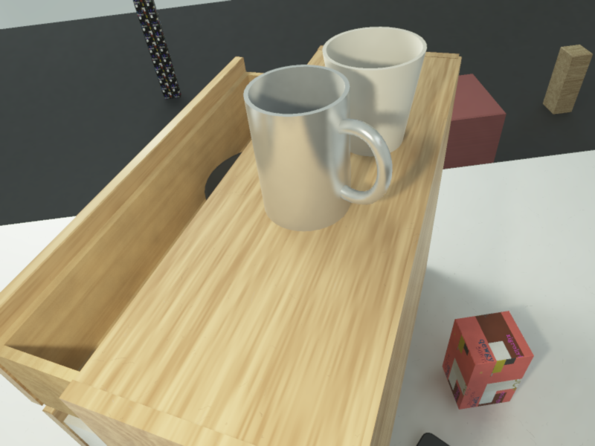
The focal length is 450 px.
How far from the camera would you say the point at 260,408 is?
0.806 feet

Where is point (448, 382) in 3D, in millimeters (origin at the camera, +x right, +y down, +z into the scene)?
(213, 225, 634)

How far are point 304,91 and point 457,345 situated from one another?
0.405 meters

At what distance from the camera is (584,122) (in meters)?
2.386

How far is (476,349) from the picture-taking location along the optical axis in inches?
21.18

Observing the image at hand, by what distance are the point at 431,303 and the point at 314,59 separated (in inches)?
16.79

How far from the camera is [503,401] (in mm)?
606

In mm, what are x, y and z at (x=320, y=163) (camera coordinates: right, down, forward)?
(16, -40, 300)

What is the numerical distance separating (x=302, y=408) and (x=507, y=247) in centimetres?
67.8

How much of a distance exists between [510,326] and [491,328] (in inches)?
0.93

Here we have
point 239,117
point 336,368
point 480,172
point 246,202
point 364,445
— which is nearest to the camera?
point 364,445

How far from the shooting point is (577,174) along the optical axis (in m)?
0.930

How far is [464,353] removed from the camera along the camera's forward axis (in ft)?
1.820

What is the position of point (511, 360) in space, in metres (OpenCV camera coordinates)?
(0.251, 0.162, 0.529)

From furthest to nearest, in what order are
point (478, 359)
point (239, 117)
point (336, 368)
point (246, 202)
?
point (239, 117), point (478, 359), point (246, 202), point (336, 368)

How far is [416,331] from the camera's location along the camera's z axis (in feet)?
2.298

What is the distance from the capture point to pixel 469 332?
55.5cm

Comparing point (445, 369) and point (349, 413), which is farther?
point (445, 369)

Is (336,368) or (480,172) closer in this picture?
(336,368)

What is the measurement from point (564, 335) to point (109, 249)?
643 mm

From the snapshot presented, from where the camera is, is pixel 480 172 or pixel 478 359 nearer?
pixel 478 359

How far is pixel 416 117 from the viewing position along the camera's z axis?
0.441 metres

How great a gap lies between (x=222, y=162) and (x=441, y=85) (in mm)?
278
